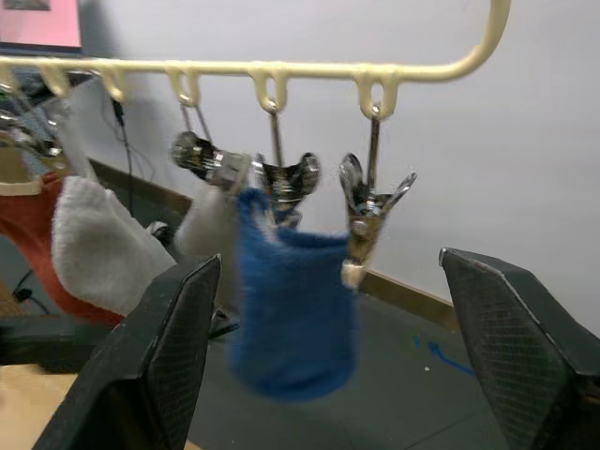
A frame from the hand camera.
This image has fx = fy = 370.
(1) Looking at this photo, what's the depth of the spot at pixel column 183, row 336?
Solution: approximately 0.074 m
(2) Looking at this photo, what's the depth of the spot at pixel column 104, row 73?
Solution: approximately 0.229 m
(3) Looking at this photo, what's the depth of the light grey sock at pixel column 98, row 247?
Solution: approximately 0.194 m
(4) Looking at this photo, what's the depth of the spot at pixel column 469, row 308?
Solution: approximately 0.089 m
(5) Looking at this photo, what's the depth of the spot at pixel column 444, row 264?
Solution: approximately 0.104 m
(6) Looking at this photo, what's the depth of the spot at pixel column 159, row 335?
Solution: approximately 0.065 m
